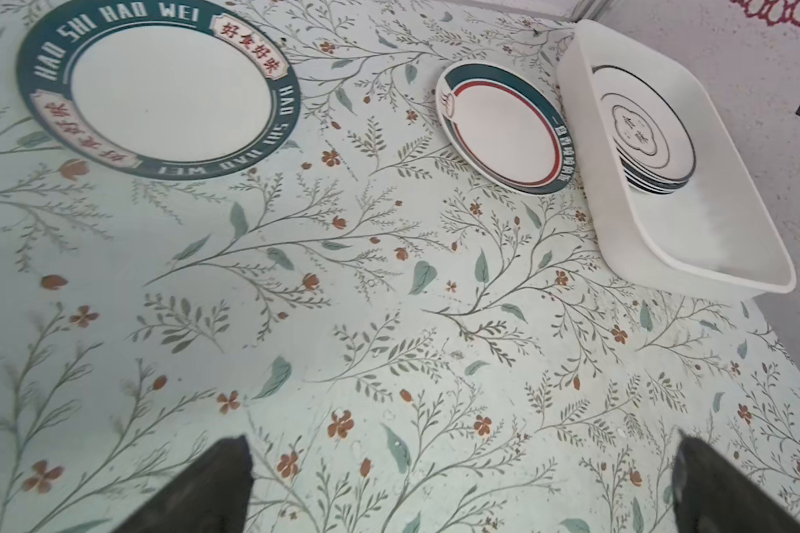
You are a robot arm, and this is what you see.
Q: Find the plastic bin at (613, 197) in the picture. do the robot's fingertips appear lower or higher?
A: lower
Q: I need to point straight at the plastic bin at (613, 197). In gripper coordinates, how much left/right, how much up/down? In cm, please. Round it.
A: 15 cm right and 12 cm down
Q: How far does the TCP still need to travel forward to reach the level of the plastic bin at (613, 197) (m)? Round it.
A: 0.36 m
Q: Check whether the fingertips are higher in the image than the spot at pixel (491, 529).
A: yes
